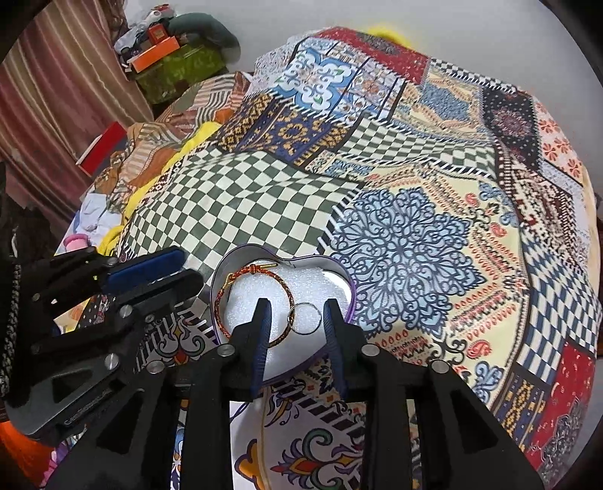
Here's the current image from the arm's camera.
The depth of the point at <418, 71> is 342mm.
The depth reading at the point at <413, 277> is 152mm.
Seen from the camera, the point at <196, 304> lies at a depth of 192mm.
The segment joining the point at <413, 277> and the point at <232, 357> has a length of 135mm.
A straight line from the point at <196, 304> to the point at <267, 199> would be 117mm long.
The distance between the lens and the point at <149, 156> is 586mm.
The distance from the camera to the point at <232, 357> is 73mm.
